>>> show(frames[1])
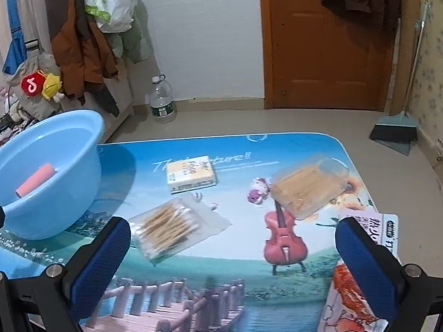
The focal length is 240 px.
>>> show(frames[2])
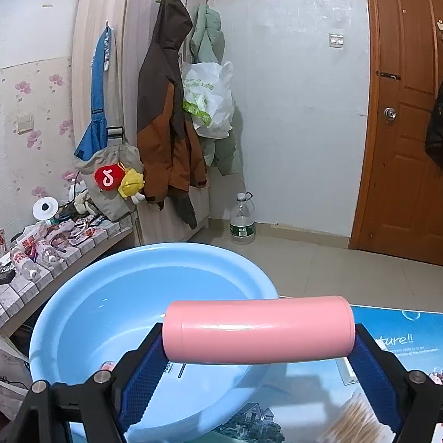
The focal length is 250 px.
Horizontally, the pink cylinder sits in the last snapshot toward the right.
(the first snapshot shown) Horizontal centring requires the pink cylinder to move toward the right.
